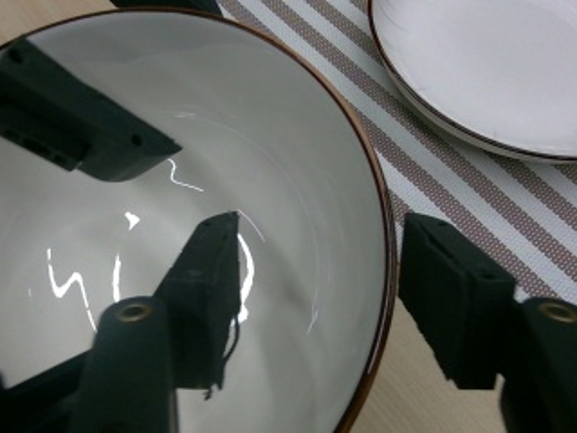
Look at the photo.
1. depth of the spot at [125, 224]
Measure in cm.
19.4cm
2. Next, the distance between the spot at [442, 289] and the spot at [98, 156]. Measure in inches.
3.2in
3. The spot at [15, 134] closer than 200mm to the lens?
yes
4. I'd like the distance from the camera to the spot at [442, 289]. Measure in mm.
80mm
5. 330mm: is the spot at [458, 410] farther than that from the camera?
no
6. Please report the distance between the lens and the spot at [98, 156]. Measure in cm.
9.0cm
